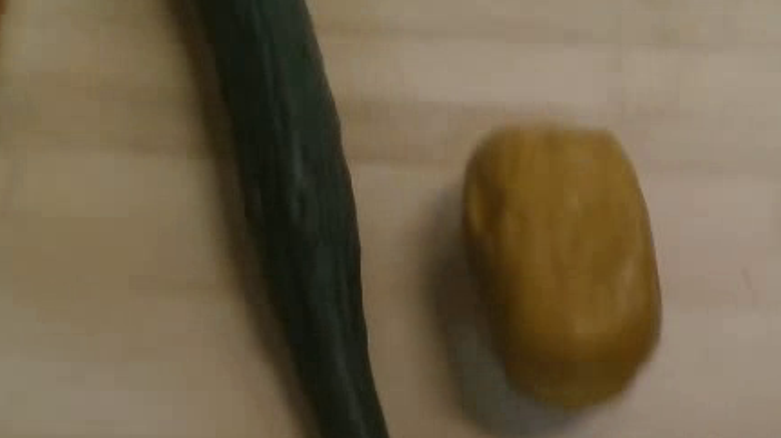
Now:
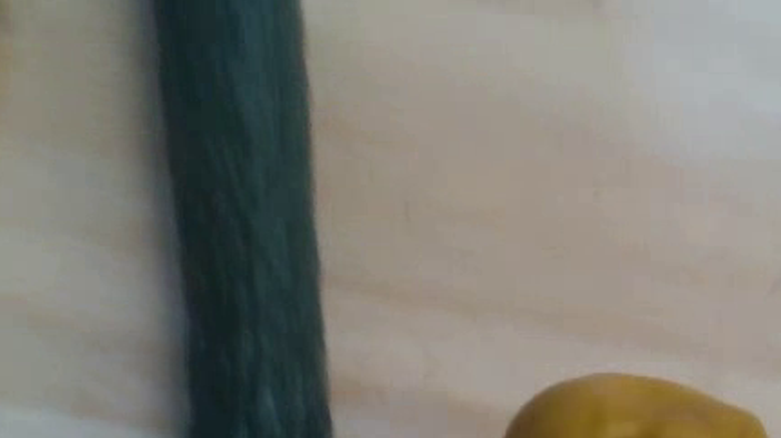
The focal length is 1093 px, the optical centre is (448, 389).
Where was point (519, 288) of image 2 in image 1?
[455, 10]
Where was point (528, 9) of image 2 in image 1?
out of view
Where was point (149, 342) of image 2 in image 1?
[175, 87]
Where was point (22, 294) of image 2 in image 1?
[67, 63]
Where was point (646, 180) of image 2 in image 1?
out of view
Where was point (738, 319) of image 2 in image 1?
[628, 10]
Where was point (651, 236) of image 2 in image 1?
out of view
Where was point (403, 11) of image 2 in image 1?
out of view
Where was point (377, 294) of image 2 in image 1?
[346, 28]
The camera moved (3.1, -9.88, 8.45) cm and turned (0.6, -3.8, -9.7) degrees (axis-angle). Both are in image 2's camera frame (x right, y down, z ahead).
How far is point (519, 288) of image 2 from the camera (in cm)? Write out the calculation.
In image 1: (455, 10)
Lens distortion: small
Corrected for the turn = (455, 10) rotated by (-0.6, 3.8, 9.7) degrees = (590, 34)
Shift in y = 34 − 288 = -254 px
Pixels from centre = 34 − 389 = -355 px
Depth = (focal length × move down − pixels from centre × move ahead) ÷ shift = (1093 × (-9.88) − (-355) × 8.45) ÷ (-254) = (-10798.84 − (-2999.75)) ÷ (-254) = -7799.09 ÷ (-254) = 30.7 cm
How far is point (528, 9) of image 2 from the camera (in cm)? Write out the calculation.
In image 1: out of view, so can't triangulate
Estimated depth ≈ 32.9 cm
